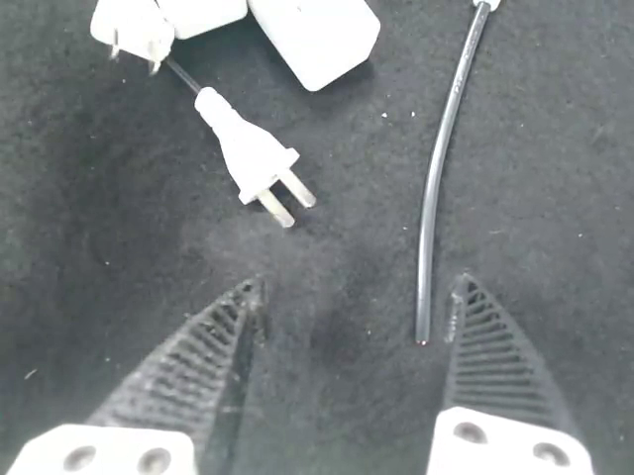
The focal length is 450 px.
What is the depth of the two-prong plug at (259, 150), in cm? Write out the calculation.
True size ~ 2.0 cm
Opposite edges: (227, 166), (279, 141)
Size in pixels = sqrt((279 - 227)**2 + (166 - 141)**2) = 58 px
Depth = focal length * true size / size in pixels = 450 * 2.0 / 58 = 15.5 cm
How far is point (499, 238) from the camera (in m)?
0.159
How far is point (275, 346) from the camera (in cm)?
15.3
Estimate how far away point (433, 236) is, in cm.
15.9
